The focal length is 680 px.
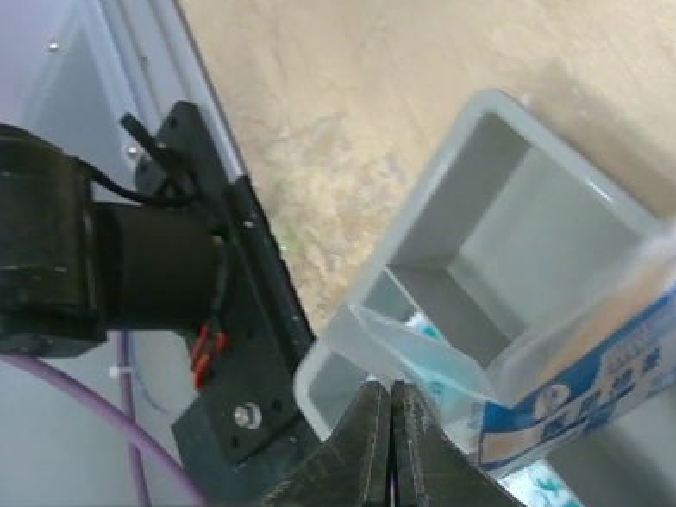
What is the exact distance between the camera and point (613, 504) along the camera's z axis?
18.7 centimetres

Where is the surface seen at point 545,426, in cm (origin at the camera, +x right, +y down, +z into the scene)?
(4.4, 3.6, 13.7)

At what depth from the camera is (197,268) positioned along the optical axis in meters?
0.33

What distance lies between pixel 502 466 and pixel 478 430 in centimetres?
1.4

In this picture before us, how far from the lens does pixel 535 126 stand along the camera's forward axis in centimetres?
19.8

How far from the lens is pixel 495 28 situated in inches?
10.05

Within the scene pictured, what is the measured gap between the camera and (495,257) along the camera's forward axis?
24.7cm

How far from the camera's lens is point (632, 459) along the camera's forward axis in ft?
0.66

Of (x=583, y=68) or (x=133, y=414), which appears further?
(x=133, y=414)

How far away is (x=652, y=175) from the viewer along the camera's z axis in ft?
0.68

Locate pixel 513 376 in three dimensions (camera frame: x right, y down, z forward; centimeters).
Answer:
(3.5, 2.5, 13.1)

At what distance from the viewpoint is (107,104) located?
48.7 centimetres

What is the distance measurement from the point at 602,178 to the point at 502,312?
76mm

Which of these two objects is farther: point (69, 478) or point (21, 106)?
point (21, 106)

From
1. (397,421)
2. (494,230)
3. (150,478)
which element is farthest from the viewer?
(150,478)

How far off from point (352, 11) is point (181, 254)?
0.14 meters

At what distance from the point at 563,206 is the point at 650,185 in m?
0.03

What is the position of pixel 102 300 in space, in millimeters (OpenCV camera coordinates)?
(-99, 21, 297)

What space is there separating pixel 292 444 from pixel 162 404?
12.7cm

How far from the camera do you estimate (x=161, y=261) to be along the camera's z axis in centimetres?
32.3

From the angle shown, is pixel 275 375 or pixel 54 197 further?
pixel 275 375

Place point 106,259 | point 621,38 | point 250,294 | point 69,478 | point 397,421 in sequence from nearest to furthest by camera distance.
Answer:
1. point 397,421
2. point 621,38
3. point 106,259
4. point 250,294
5. point 69,478

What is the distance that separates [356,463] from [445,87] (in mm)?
205
